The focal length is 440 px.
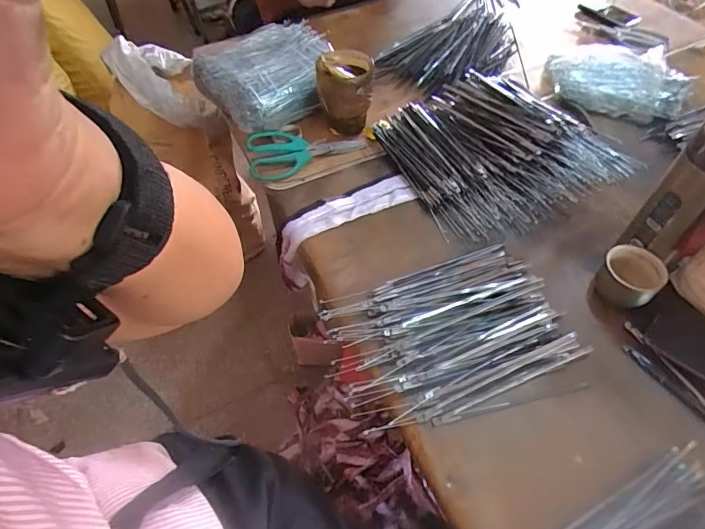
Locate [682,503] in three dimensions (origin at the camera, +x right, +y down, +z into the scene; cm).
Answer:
(28.7, 20.7, 38.0)

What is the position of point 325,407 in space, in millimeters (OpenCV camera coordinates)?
(-61, 319, 980)

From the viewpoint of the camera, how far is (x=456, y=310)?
19.74 inches

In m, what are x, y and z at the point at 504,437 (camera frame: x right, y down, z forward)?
(0.149, 0.168, 0.428)

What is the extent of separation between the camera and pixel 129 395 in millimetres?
1112

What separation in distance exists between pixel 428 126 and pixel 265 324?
72.8cm

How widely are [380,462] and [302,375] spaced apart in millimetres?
328

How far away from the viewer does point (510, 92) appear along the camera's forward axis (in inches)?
26.14

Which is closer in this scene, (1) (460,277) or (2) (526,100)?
(1) (460,277)

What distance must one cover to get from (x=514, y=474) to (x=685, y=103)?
2.097 feet

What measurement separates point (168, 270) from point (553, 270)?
0.494 m

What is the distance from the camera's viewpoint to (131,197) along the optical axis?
12.2cm

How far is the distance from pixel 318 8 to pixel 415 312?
738 mm

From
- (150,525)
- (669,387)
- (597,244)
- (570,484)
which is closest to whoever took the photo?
(150,525)

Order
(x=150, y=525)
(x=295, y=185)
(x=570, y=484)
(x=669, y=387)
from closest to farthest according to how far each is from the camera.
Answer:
(x=150, y=525)
(x=570, y=484)
(x=669, y=387)
(x=295, y=185)

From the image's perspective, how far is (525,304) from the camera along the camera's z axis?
505 mm

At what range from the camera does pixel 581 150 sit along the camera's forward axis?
59.5 centimetres

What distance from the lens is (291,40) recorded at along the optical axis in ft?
2.382

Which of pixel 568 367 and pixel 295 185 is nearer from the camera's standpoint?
pixel 568 367

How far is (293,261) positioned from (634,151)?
561mm

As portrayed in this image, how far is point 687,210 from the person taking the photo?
459mm

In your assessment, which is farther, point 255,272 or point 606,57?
point 255,272

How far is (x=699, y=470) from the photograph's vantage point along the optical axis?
40.1 centimetres
